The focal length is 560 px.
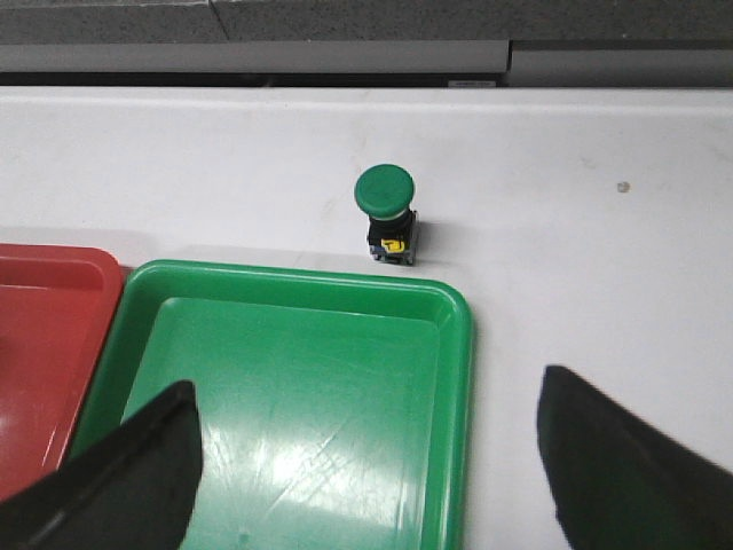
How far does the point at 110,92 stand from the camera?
1.775ft

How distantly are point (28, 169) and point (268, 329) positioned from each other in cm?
29.1

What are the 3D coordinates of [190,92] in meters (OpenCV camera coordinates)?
(-0.159, -0.157, 0.524)

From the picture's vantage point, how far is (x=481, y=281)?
0.40 m

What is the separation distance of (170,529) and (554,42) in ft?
1.44

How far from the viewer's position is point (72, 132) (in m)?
0.53

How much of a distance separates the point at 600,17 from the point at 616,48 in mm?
54

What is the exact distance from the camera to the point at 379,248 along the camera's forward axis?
15.42 inches

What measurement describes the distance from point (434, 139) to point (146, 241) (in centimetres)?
24.7

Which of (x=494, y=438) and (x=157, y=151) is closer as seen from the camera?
(x=494, y=438)

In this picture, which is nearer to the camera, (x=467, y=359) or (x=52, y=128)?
(x=467, y=359)

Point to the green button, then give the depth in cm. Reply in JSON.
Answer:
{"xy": [388, 213], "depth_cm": 34.6}

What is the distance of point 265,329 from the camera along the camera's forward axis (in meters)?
0.40

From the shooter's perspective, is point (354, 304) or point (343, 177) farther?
point (343, 177)

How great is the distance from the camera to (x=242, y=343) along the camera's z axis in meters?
0.40

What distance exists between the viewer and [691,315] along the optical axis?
1.197 ft

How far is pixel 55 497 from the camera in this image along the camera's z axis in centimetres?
7.3

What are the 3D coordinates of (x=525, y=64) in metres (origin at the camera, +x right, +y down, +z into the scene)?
(0.130, -0.158, 0.457)
